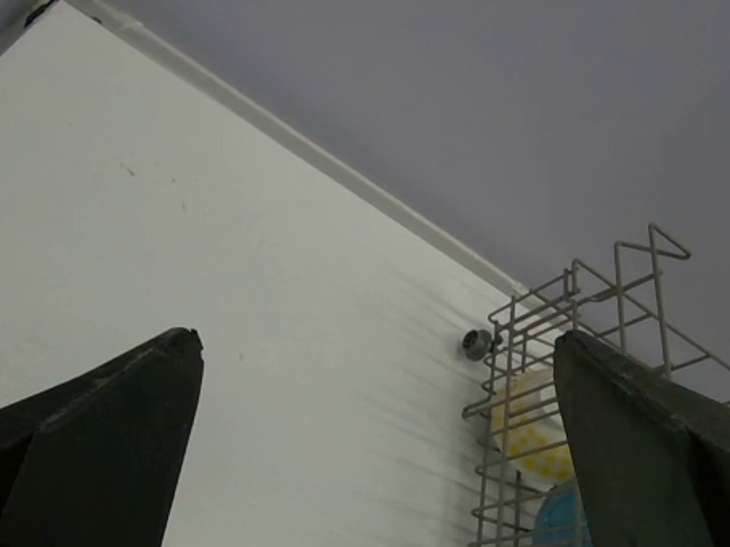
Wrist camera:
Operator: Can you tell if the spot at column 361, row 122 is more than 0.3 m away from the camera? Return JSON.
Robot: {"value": true}
